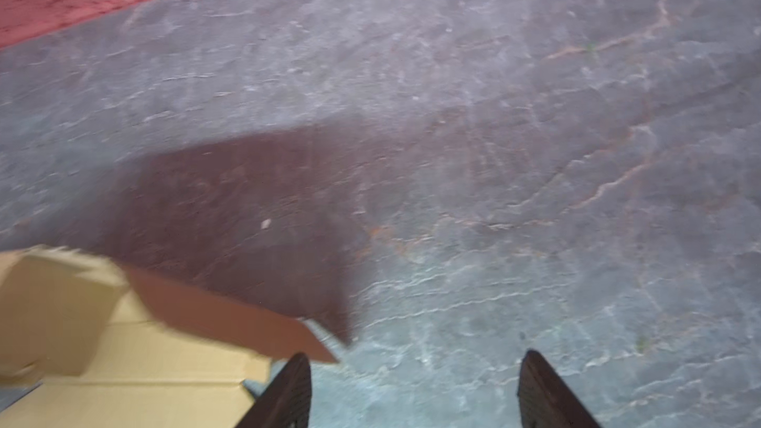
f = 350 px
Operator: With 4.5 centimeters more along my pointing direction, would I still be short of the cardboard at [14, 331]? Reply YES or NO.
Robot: NO
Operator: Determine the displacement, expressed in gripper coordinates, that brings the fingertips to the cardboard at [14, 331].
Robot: Left 14.8 centimeters; down 2.3 centimeters; forward 3.4 centimeters
